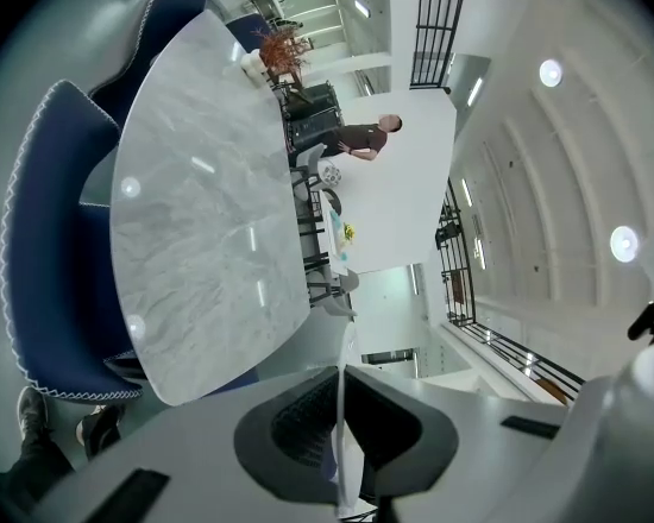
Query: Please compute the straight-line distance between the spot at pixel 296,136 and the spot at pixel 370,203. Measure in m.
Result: About 1.77 metres.
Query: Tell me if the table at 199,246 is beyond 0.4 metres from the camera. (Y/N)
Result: N.
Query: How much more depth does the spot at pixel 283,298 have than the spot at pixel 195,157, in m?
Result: About 0.25 metres.
